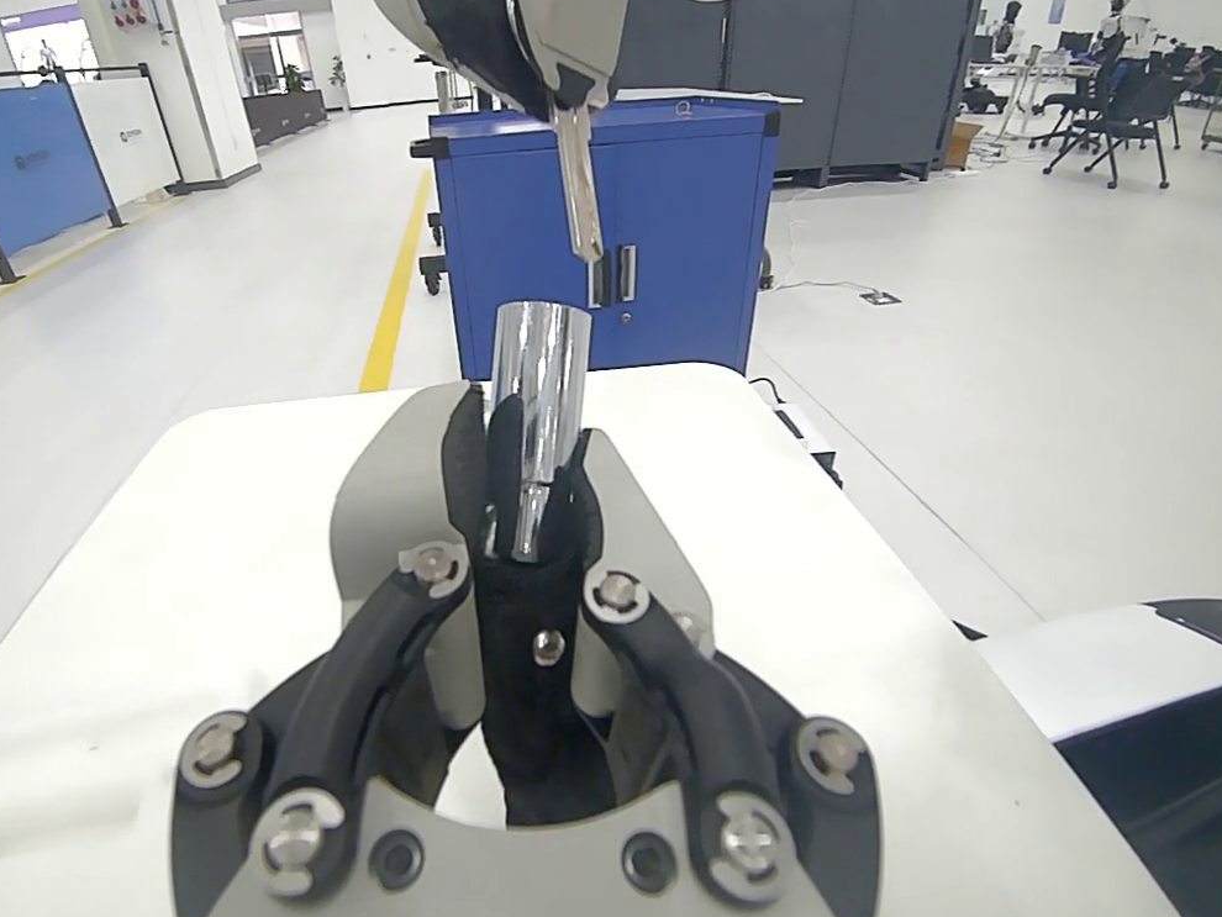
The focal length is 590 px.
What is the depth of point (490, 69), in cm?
11.4
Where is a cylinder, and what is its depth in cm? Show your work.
Pixel: (544, 341)
Opposite edges: (521, 561), (546, 303)
Span in the image = √((546 - 521)² + (561 - 303)²) = 259 px
Actual span ≈ 4.9 cm
Depth = focal length · actual span / span in the image = 590 · 4.9 / 259 = 11.2 cm
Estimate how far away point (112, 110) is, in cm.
451.0
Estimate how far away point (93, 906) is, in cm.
21.4
